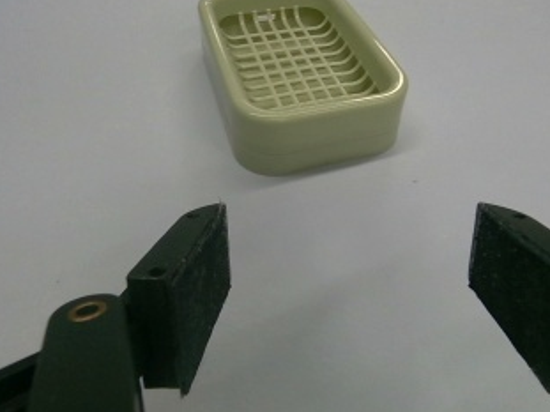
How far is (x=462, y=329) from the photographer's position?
13.7 cm

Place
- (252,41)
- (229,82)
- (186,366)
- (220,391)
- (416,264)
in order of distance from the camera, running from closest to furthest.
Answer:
(186,366) → (220,391) → (416,264) → (229,82) → (252,41)

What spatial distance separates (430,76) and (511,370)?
0.570 feet

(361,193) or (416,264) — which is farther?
(361,193)

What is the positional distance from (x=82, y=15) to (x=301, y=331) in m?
0.26

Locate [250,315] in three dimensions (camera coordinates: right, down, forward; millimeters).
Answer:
(-9, 40, 143)

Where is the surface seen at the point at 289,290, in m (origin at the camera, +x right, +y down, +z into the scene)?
(0.006, 0.033, 0.148)

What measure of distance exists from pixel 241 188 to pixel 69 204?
0.07 metres

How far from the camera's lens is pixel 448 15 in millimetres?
277

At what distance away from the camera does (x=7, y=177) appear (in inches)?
7.31

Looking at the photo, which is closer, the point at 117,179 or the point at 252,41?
the point at 117,179

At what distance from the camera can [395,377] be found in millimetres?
128

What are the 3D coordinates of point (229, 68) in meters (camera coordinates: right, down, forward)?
(-0.021, -0.064, 0.181)

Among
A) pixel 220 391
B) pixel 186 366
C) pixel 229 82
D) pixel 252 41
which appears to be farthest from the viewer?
pixel 252 41

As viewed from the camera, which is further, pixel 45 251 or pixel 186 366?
pixel 45 251

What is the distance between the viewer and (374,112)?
17.1 centimetres

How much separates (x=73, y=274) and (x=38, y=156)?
0.07 meters

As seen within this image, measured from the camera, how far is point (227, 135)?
20.0 cm

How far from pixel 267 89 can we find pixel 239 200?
63mm

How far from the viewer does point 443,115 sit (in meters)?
0.21

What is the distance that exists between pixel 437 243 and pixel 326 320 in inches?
2.38

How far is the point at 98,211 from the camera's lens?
0.17 meters

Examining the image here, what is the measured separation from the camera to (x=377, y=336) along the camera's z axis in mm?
136
